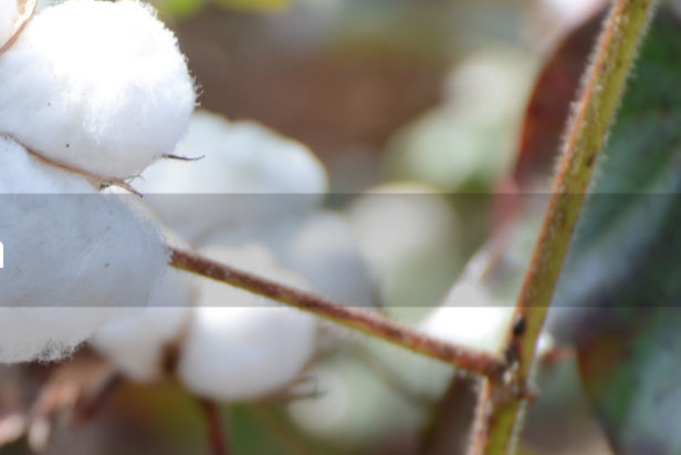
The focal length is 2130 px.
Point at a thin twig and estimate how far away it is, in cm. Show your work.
Position in the image: (343, 313)
Edges: (169, 254), (501, 370)
Size in pixels = √((501 − 169)² + (370 − 254)²) = 352 px
Real size ≈ 5.0 cm
Depth = focal length × real size ÷ size in pixels = 2130 × 5.0 ÷ 352 = 30.3 cm
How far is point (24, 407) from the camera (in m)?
0.39
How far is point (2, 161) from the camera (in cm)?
28.2
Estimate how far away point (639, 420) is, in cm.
35.8
